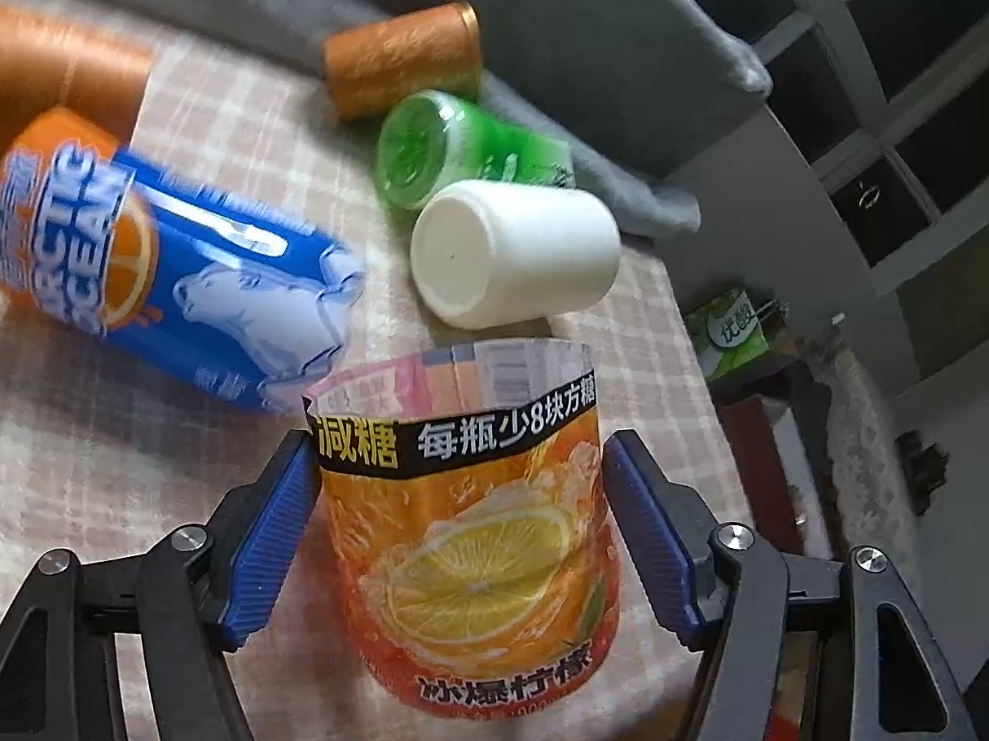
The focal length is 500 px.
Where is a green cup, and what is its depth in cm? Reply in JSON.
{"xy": [449, 149], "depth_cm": 24.0}
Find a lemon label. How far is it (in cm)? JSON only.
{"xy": [473, 548], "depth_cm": 9.3}
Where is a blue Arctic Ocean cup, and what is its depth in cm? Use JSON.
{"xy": [172, 263], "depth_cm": 12.2}
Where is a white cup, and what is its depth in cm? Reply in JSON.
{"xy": [514, 255], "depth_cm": 21.7}
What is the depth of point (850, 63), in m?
1.10
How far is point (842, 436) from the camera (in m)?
0.83
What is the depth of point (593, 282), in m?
0.26
